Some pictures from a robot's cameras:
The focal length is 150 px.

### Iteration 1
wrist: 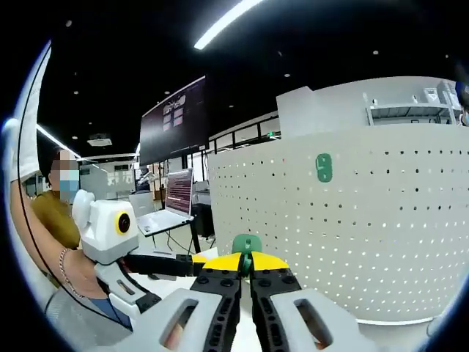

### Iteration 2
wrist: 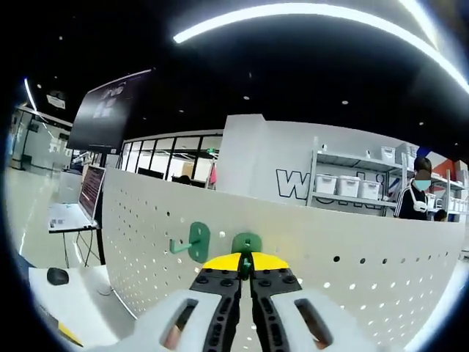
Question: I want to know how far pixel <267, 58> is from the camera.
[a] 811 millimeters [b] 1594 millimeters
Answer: b

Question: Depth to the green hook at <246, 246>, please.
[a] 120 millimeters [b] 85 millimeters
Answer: a

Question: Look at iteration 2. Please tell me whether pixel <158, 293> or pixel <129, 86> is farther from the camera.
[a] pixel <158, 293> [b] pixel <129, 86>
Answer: b

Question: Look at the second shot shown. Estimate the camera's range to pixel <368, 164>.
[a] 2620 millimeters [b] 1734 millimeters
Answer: b

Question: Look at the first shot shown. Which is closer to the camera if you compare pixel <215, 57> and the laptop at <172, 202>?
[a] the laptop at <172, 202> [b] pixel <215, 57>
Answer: a

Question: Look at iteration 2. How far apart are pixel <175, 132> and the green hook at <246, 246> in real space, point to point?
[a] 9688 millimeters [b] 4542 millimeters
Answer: b

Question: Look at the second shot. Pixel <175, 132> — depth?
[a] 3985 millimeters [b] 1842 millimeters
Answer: a

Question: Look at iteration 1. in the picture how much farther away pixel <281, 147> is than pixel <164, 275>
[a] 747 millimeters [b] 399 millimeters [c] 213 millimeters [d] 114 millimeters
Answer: d

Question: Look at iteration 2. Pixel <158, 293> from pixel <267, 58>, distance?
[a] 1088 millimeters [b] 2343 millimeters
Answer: b

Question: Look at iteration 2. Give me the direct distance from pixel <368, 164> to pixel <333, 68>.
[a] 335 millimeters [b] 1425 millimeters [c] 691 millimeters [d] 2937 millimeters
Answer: b

